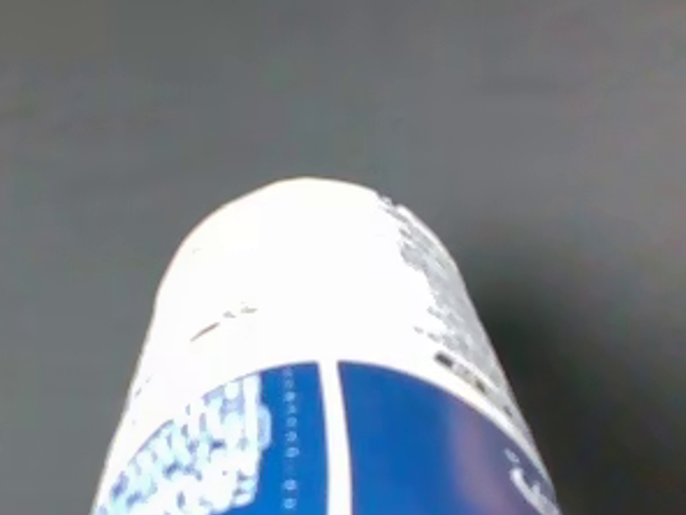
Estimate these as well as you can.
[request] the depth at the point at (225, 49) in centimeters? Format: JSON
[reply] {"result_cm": 39.3}
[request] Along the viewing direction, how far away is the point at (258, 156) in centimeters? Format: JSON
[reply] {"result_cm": 39.4}
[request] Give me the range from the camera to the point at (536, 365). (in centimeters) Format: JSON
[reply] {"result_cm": 40.4}
